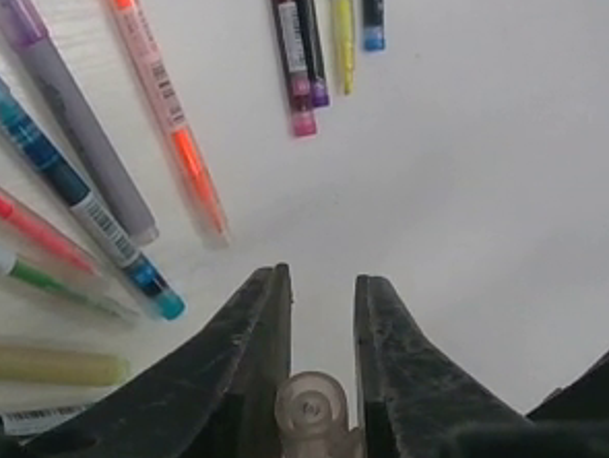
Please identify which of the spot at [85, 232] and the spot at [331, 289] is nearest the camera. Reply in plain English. That's the spot at [85, 232].
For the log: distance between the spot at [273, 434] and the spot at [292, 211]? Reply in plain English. About 24.6cm, straight-line.
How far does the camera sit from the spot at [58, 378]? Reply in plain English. 27.6cm from the camera.
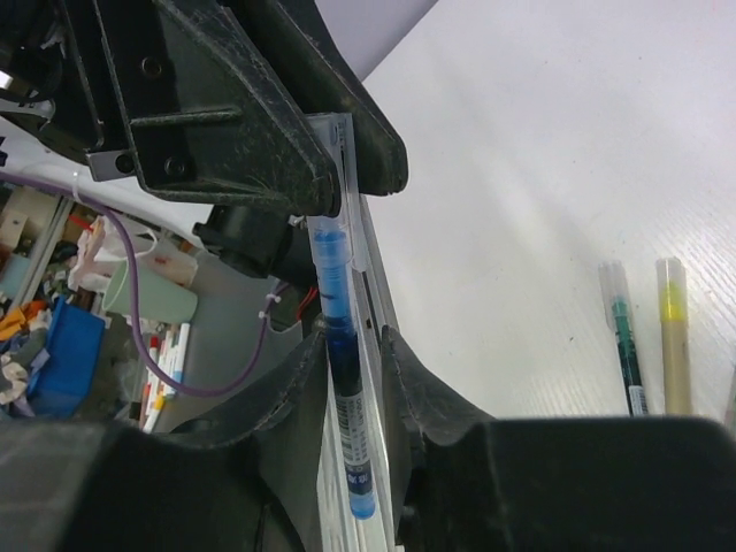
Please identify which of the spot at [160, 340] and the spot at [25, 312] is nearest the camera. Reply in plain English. That's the spot at [160, 340].
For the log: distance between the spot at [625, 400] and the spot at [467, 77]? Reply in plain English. About 36.9cm, straight-line.
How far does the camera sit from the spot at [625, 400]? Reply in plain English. 26.2cm from the camera.
